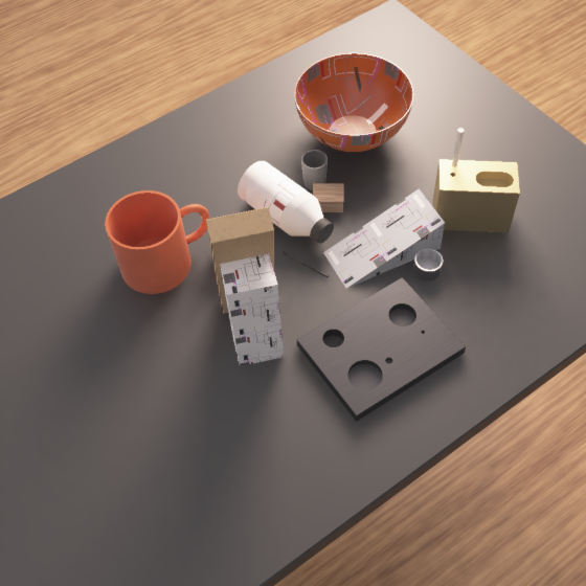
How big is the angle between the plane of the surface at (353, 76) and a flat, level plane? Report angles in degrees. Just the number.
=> 62
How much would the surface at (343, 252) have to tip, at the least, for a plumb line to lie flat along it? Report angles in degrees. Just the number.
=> 69
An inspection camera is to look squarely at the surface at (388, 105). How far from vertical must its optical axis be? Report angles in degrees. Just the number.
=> 49
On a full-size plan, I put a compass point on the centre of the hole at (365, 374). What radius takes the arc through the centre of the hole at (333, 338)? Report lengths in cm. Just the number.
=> 6
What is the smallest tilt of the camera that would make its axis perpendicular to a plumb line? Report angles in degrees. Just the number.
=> 56
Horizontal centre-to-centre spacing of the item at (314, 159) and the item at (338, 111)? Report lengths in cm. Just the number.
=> 10
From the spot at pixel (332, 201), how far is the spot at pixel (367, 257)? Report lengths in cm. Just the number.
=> 10
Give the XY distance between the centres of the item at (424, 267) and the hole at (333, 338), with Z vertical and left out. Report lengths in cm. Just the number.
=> 16
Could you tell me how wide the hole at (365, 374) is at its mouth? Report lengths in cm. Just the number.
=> 4
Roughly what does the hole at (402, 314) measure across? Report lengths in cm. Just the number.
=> 3
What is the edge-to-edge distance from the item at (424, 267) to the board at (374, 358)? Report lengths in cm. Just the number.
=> 2
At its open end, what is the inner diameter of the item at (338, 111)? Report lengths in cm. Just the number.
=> 16
